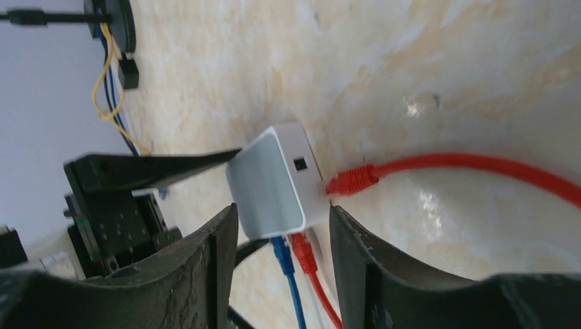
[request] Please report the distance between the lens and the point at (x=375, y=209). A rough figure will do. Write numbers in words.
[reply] Seventeen centimetres.
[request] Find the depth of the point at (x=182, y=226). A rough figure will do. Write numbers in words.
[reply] Fifty-seven centimetres.
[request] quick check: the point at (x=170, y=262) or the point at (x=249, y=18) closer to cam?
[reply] The point at (x=170, y=262).
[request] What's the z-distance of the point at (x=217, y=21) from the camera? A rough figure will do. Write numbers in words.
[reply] Twenty-seven centimetres.
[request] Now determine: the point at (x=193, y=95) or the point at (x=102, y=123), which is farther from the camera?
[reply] The point at (x=102, y=123).
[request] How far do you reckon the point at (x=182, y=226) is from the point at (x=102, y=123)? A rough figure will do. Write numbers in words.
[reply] Forty-two centimetres.
